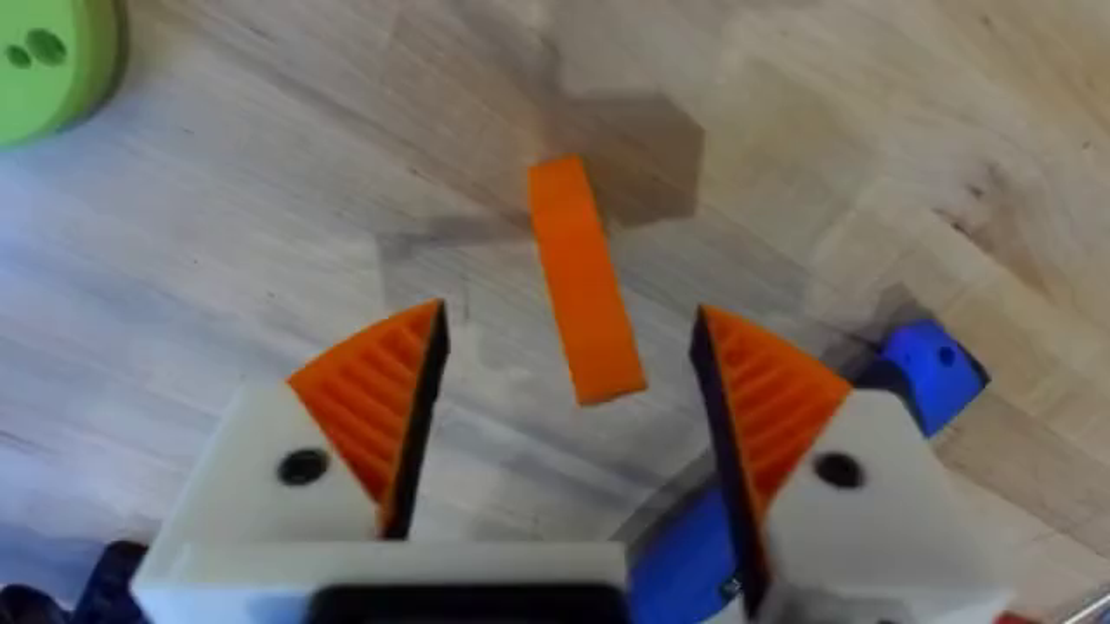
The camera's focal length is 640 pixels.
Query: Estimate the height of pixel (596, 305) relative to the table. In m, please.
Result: 0.07
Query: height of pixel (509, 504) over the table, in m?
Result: 0.00
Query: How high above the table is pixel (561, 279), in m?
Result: 0.06
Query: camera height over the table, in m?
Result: 0.22
